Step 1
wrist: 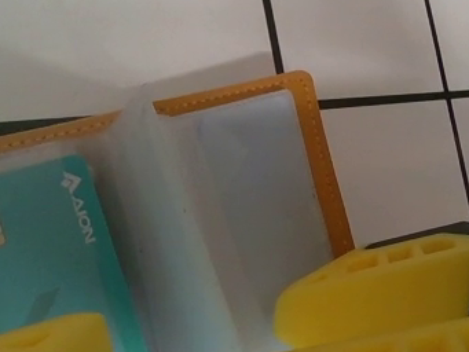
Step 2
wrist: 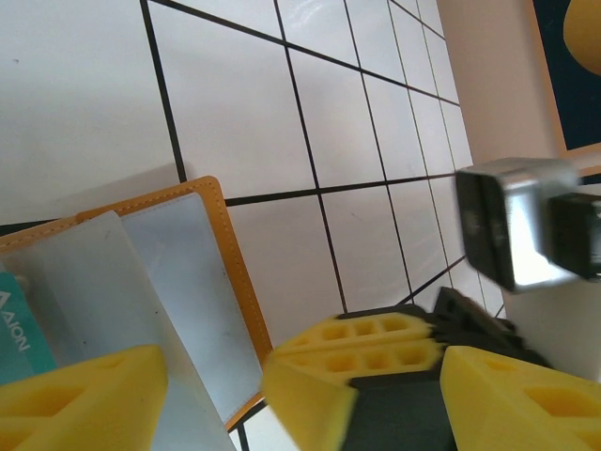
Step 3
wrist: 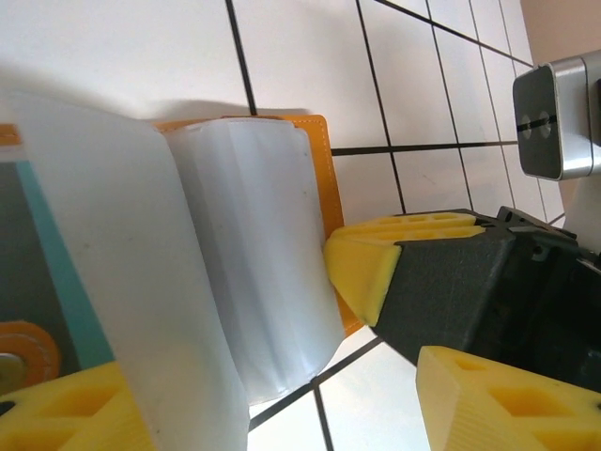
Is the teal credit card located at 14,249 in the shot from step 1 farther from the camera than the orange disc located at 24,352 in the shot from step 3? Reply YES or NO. YES.
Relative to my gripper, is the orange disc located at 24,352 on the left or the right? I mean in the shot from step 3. Left.
